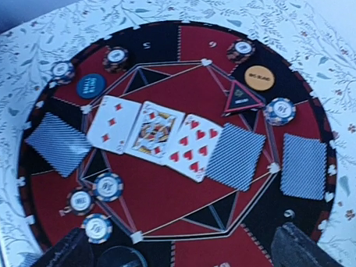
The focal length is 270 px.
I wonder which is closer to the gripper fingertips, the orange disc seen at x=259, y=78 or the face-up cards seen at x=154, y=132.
the face-up cards
